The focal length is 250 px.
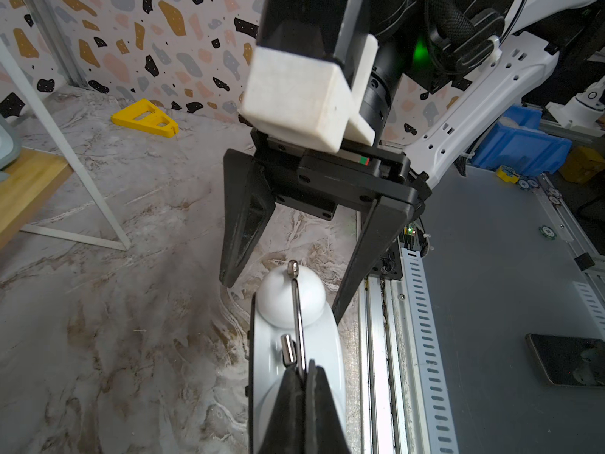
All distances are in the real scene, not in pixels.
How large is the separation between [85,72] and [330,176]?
807mm

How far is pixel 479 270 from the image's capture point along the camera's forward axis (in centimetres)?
49.7

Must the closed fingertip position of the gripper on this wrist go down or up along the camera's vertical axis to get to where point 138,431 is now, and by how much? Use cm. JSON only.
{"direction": "down", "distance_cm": 16.1}

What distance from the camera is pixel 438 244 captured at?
1.704 ft

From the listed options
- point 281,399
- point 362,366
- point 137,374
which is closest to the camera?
point 281,399

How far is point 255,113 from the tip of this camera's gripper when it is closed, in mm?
92

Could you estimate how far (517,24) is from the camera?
0.296 metres

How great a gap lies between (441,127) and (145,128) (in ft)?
1.901

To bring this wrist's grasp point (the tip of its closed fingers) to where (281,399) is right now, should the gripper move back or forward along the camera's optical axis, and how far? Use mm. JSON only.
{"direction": "back", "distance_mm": 20}

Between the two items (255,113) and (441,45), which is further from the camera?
(441,45)

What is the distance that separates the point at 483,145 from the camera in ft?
2.294

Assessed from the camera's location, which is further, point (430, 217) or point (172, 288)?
point (430, 217)

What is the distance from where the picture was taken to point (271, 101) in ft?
0.282

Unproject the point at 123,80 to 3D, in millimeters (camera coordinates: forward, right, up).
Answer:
(650, -444, 340)

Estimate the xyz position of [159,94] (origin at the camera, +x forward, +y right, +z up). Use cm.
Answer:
(67.0, -36.8, 31.8)

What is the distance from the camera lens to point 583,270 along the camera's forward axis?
1.770ft

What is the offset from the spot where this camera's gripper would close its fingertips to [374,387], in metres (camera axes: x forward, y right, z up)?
(0.251, 0.100, -0.156)

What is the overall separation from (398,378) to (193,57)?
0.732 meters

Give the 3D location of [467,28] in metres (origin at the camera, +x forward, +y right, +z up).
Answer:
(0.181, 0.116, 0.129)

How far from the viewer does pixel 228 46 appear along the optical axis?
1.901ft

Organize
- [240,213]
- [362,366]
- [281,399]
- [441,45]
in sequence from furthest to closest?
[362,366], [441,45], [240,213], [281,399]

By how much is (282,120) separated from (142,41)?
2.325 ft

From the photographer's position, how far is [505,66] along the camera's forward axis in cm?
33.7

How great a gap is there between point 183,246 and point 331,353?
0.371 m

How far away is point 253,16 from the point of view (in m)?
0.539

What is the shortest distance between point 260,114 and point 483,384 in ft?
1.553

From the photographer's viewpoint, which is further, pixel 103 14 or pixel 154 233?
pixel 103 14
